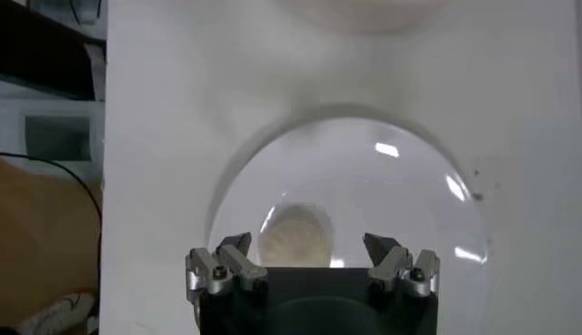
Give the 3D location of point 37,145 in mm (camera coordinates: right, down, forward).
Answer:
(-712, -65, 819)

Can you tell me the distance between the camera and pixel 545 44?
380 millimetres

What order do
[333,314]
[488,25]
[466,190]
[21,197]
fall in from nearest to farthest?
[333,314] → [466,190] → [488,25] → [21,197]

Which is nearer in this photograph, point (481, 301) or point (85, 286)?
point (481, 301)

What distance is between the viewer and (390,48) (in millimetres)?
364

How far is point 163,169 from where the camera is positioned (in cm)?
33.8

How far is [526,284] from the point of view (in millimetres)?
363

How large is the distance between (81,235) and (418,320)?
3.496ft

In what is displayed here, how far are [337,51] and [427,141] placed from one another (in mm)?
155

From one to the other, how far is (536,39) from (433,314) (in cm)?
41.7

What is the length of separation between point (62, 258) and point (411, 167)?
41.48 inches

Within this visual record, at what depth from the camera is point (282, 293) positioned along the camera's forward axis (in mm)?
144

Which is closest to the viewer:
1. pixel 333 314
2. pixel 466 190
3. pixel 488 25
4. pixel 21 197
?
pixel 333 314

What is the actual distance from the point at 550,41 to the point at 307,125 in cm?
34.0

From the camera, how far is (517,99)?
0.374 meters

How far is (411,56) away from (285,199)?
0.768 ft

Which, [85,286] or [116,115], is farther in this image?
[85,286]

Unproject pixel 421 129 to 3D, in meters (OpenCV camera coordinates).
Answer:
(0.155, -0.048, 0.362)

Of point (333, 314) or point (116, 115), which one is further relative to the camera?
point (116, 115)

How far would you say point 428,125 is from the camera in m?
0.363

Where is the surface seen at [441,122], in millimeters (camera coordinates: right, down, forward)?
(181, -57, 365)

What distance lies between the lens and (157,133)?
1.114ft

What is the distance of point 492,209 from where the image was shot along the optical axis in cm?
36.5
